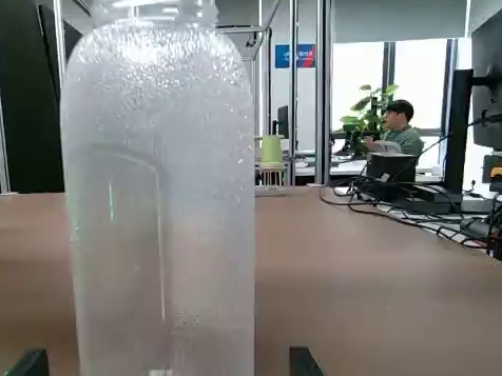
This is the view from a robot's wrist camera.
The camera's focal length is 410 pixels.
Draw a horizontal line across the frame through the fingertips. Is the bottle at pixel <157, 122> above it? Yes.
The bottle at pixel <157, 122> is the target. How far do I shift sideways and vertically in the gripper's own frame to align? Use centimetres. Shift 0.6 centimetres left and 8.7 centimetres up.
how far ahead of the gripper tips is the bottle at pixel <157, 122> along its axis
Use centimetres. Still 1.0 centimetres.
